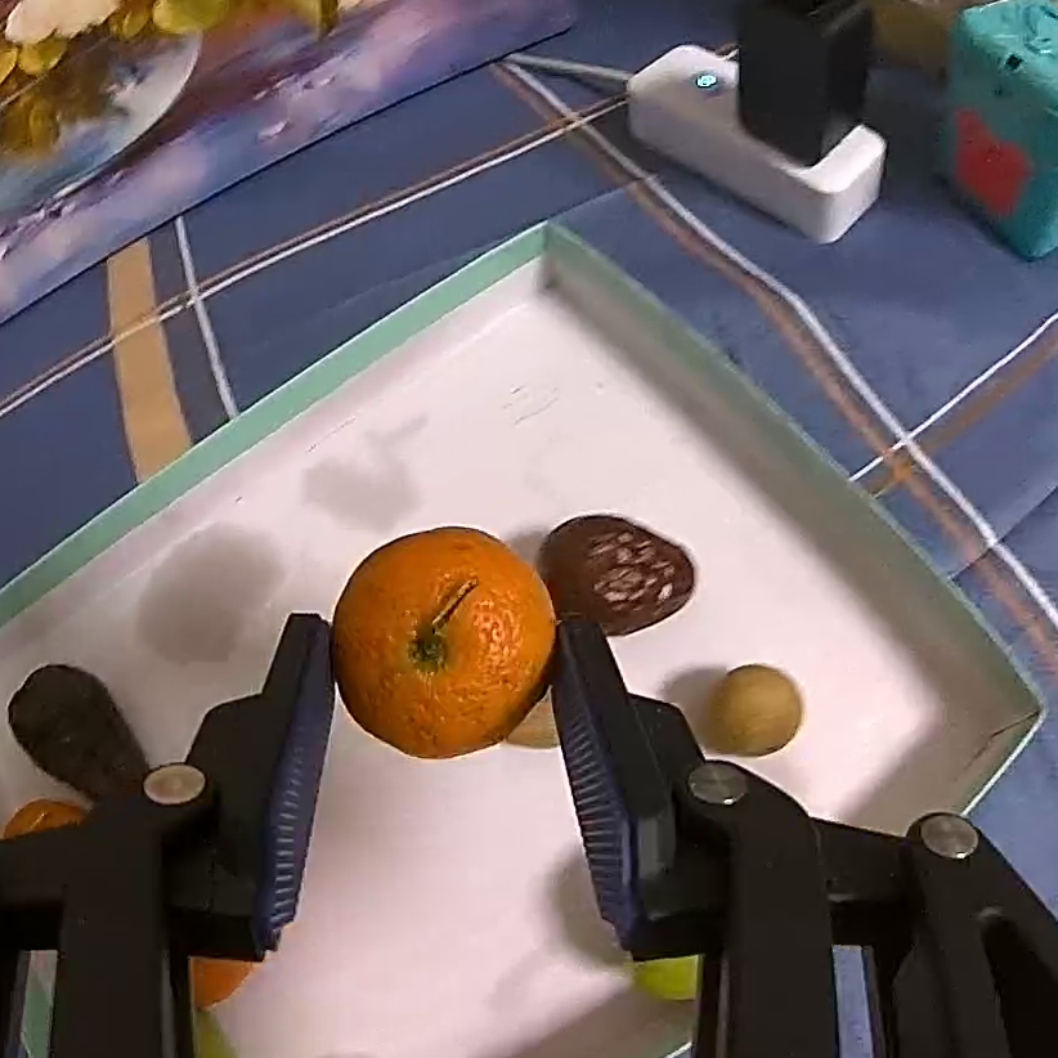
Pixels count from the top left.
Input: What's the grasp width for the large orange mandarin at <440, 627>?
(A) 5.9 centimeters
(B) 10.4 centimeters
(C) 3.3 centimeters
(D) 1.9 centimeters
Output: C
Input: Of the large orange mandarin at <440, 627> and the green fruit at <677, 976>, which sits deeper in the scene?
(A) the large orange mandarin
(B) the green fruit
Output: B
Input: I want to know how far the teal box is from the camera.
(A) 9.9 centimeters
(B) 20.6 centimeters
Output: B
Input: How far does the teal box at <1049, 116> sit from the large orange mandarin at <440, 627>?
(A) 6.1 centimeters
(B) 2.8 centimeters
(C) 28.2 centimeters
(D) 13.1 centimeters
Output: C
